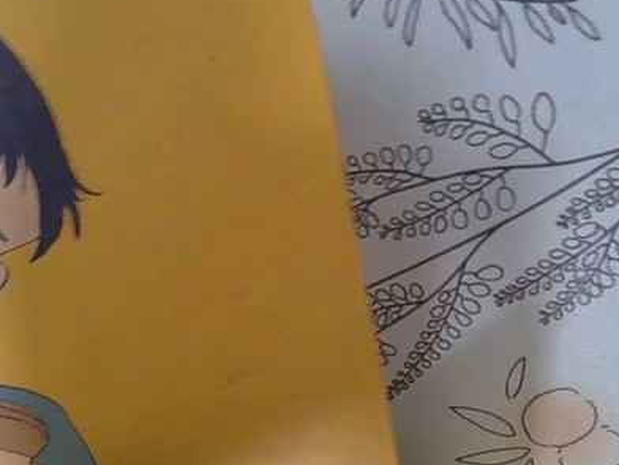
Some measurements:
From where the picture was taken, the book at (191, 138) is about 0.076 metres away.
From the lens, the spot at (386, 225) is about 0.088 metres away.
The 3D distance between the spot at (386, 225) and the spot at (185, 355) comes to 0.033 metres.
